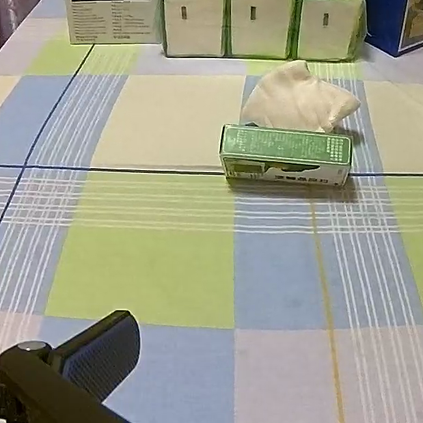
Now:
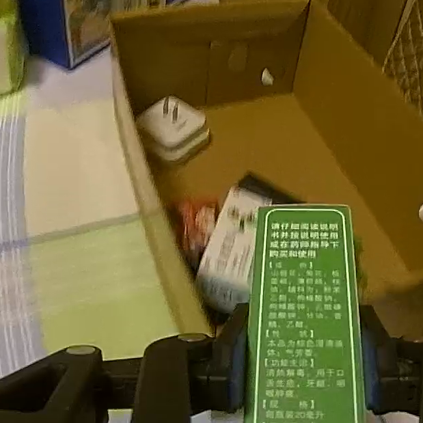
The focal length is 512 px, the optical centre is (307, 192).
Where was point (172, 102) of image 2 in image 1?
out of view
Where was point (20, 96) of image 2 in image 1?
[354, 65]
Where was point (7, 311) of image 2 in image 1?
[369, 223]
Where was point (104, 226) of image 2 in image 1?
out of view
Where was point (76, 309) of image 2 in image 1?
out of view
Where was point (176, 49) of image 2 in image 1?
out of view
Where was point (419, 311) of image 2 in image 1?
out of view
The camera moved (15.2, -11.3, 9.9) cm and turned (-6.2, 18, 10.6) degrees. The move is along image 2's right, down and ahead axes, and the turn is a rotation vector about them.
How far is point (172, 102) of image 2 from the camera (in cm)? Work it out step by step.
In image 1: out of view, so can't triangulate
Estimated depth ≈ 49.7 cm
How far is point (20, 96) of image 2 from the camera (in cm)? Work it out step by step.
In image 1: (354, 65)
Lens distortion: too large to triangulate
Estimated depth ≈ 51.3 cm
